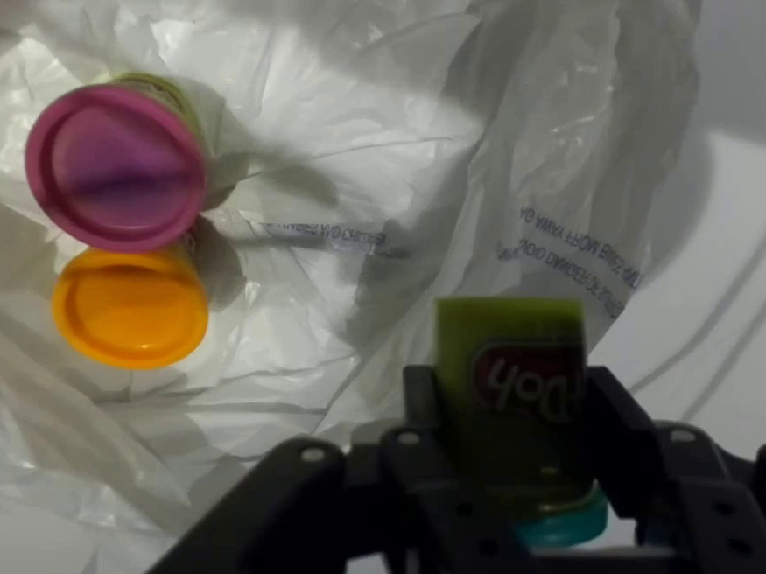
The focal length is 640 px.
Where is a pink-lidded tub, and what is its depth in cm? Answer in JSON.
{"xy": [116, 165], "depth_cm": 19.4}
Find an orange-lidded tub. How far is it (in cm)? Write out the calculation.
Pixel: (130, 307)
Edge pixels: (52, 311), (207, 306)
Size in pixels = sqrt((207 - 52)^2 + (311 - 306)^2) = 155 px
Actual size: about 5.0 cm
Distance = focal length * actual size / size in pixels = 640 * 5.0 / 155 = 20.6 cm
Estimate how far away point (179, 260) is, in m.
0.223
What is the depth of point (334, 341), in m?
0.295
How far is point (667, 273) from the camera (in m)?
0.327
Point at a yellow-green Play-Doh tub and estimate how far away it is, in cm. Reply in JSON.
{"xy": [502, 337], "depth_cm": 15.4}
